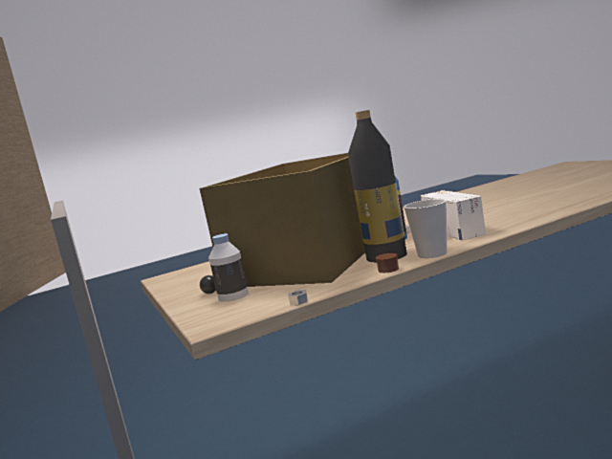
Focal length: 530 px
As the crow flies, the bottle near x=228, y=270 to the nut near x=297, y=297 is 6.7 inches.
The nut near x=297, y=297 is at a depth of 36.6 inches.
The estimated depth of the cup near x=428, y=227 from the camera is 41.0 inches.
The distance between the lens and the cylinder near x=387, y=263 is 40.0 inches.
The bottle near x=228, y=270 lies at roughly 40.3 inches from the camera.
